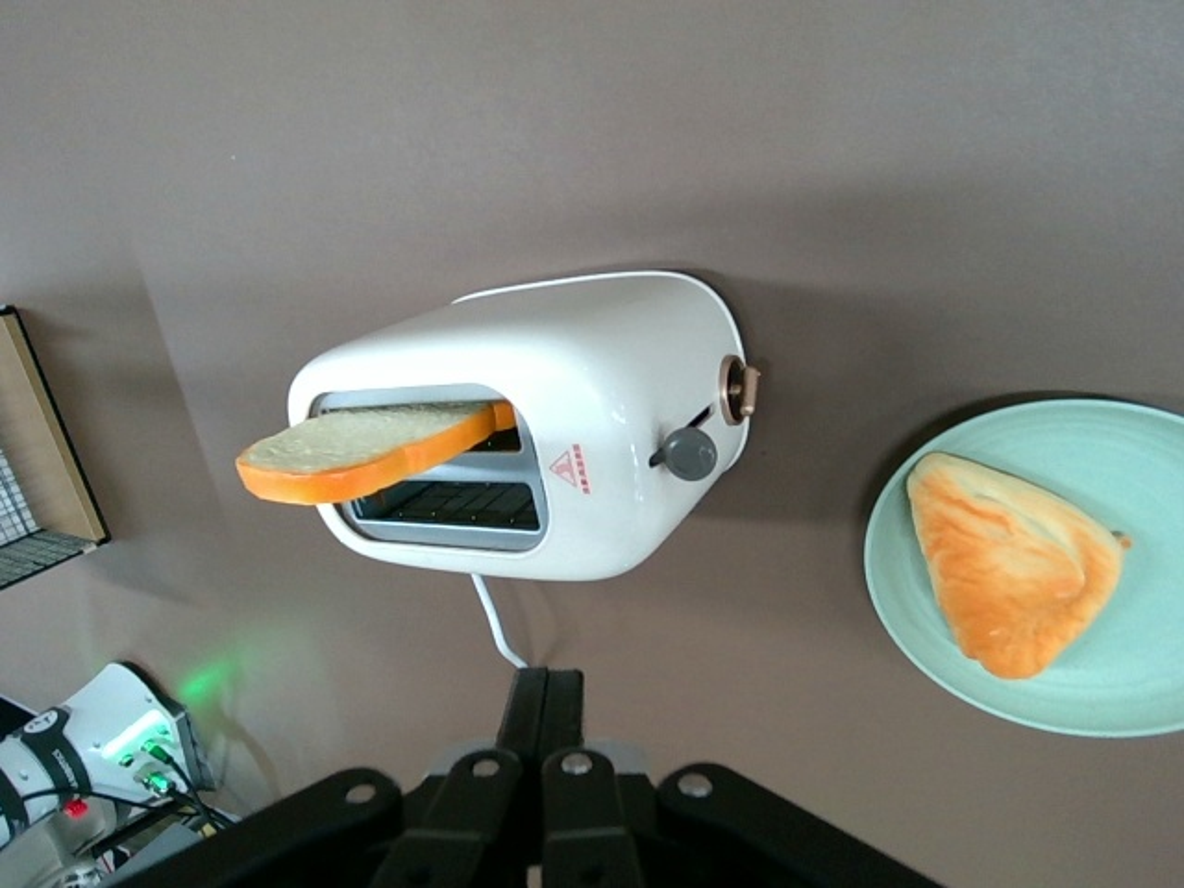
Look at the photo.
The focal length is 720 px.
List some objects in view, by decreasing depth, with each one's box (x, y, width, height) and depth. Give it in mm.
1. bread slice: [906, 453, 219, 226], 358 mm
2. light green plate: [864, 400, 320, 336], 356 mm
3. bread slice: [237, 401, 277, 104], 314 mm
4. white toaster: [289, 272, 468, 309], 309 mm

